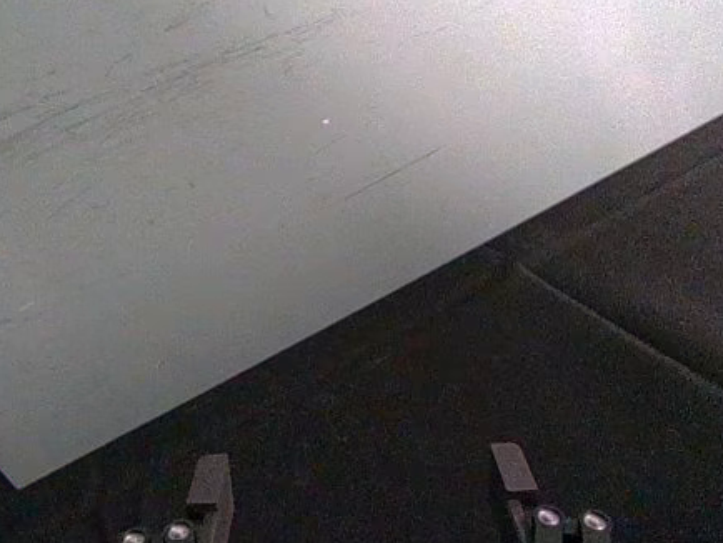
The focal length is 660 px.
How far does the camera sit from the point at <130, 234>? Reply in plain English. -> The camera is 65.8 centimetres from the point at <130, 234>.
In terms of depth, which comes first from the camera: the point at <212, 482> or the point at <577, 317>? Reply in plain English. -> The point at <212, 482> is nearer.
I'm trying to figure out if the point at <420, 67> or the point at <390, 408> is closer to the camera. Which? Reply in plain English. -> The closer one is the point at <390, 408>.
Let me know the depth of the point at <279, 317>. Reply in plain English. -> 76.0 centimetres or so.
